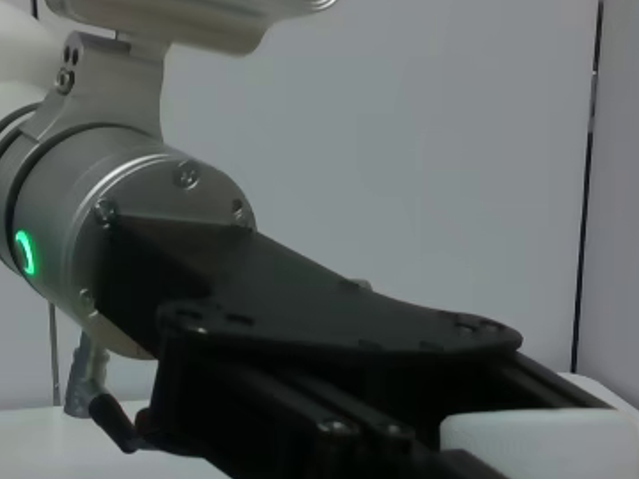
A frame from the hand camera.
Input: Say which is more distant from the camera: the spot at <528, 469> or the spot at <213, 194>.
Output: spot at <213, 194>
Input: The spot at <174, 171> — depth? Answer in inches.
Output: 10.5
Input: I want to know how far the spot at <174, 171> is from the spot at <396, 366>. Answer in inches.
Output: 3.9
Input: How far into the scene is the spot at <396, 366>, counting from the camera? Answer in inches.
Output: 7.5
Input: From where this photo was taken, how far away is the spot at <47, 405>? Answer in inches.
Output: 29.7
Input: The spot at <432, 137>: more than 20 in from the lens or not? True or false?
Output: True
